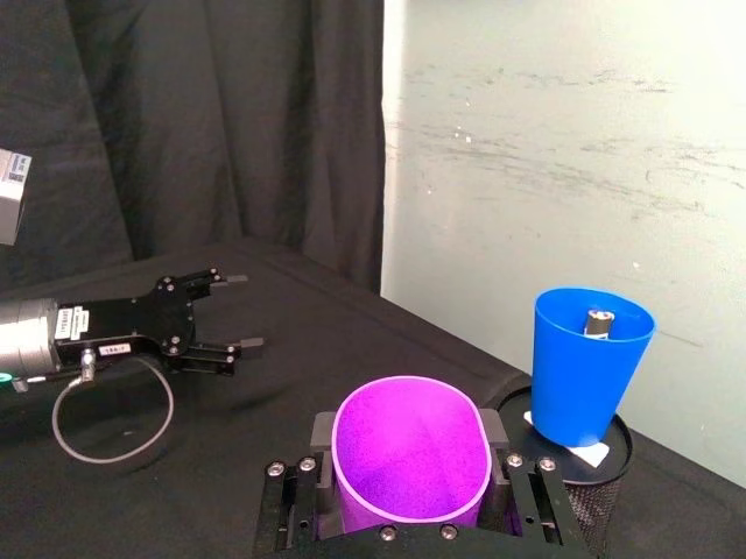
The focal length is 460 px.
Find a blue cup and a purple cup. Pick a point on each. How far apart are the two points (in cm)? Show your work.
Blue cup: at (591, 362), depth: about 23.8 cm
Purple cup: at (409, 455), depth: about 16.8 cm
Difference in the image plane: about 10.3 cm
Depth difference = 23.8 - 16.8 = 7.0 cm
Total distance = sqrt(difference in the image plane^2 + depth difference^2) = sqrt(10.3^2 + 7.0^2) = 12.5 cm
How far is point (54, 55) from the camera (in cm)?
61.7
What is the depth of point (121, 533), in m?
0.326
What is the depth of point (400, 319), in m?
0.604
